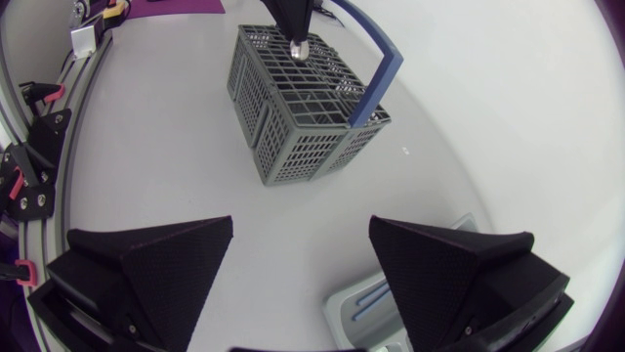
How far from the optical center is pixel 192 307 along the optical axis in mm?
61

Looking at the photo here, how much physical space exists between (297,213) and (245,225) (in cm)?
6.9

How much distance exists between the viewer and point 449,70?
0.552 m

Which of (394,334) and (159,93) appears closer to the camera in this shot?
(394,334)

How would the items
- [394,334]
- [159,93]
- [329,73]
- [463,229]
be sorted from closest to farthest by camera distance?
[394,334], [329,73], [159,93], [463,229]

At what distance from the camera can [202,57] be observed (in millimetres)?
387

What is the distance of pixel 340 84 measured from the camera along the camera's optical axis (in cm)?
26.2

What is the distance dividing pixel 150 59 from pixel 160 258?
456mm

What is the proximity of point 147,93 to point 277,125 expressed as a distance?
25.2 centimetres

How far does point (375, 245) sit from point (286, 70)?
215 millimetres

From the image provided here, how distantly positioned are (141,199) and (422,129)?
26.10 inches

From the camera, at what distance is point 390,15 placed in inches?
26.65

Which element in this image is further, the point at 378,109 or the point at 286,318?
the point at 378,109

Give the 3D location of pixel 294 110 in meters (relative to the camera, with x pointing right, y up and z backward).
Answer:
(-0.009, 0.053, -0.211)

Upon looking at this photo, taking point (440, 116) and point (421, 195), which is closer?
point (421, 195)

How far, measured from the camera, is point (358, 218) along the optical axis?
313mm

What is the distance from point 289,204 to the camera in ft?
0.933

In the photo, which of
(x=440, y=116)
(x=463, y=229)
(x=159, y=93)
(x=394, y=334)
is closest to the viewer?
(x=394, y=334)

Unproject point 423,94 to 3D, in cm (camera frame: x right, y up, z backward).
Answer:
(41.1, 24.2, -65.7)

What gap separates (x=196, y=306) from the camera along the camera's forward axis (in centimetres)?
6.4

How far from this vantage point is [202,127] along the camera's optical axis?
0.296 meters

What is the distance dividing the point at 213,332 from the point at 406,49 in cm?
90.4

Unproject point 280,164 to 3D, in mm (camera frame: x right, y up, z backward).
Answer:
(-25, 0, -244)
